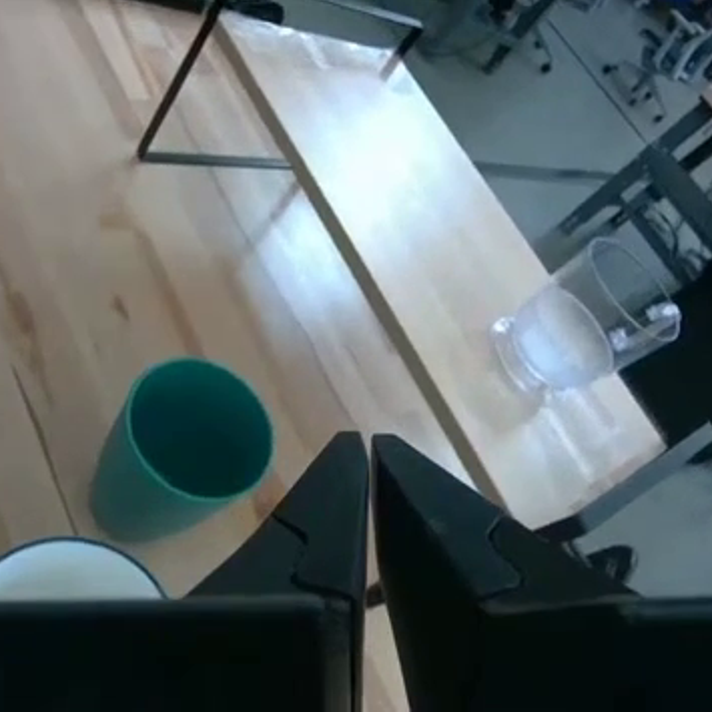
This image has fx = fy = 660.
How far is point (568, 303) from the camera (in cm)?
38.1
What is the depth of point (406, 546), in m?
0.085
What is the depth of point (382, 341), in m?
0.598
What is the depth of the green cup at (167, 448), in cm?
35.8
